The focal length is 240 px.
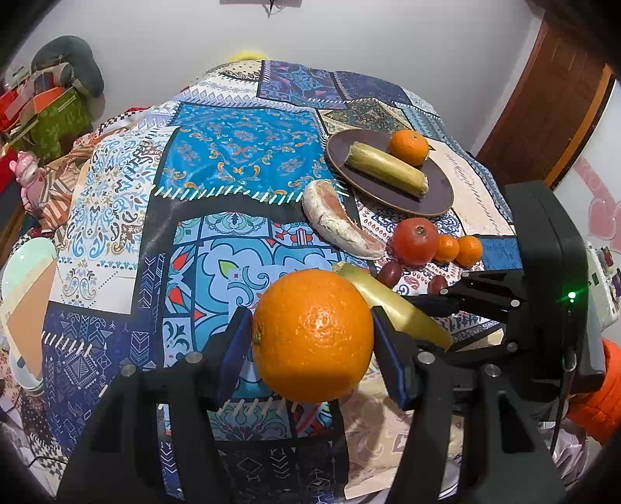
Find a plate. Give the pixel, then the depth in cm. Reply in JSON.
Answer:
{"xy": [438, 194], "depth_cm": 30.0}

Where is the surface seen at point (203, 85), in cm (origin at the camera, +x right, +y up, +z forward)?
(-21.2, 32.7, 35.3)

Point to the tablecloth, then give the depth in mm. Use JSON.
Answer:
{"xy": [240, 155], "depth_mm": 270}

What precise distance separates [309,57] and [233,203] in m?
1.291

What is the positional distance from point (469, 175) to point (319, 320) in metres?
0.474

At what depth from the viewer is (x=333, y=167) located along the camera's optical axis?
28.6cm

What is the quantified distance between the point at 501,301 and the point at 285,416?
167 mm

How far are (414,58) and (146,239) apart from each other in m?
1.714

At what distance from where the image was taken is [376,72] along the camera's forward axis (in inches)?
44.95

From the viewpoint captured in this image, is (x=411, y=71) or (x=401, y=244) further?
(x=411, y=71)

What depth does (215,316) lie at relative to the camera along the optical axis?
0.166 meters

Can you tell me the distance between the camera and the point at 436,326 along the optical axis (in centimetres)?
15.8

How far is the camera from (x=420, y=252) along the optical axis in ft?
0.686

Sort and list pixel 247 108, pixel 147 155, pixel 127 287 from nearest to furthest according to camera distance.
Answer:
pixel 127 287 → pixel 147 155 → pixel 247 108

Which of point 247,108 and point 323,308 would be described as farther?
point 247,108

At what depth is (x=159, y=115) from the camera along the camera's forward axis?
0.294 meters

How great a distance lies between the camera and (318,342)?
0.289 ft

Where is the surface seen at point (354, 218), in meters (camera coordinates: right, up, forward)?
(0.046, 0.035, 0.253)

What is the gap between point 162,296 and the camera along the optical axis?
6.72 inches
